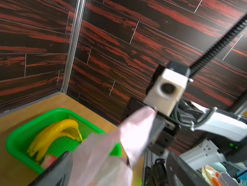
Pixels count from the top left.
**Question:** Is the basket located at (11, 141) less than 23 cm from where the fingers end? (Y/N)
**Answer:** N

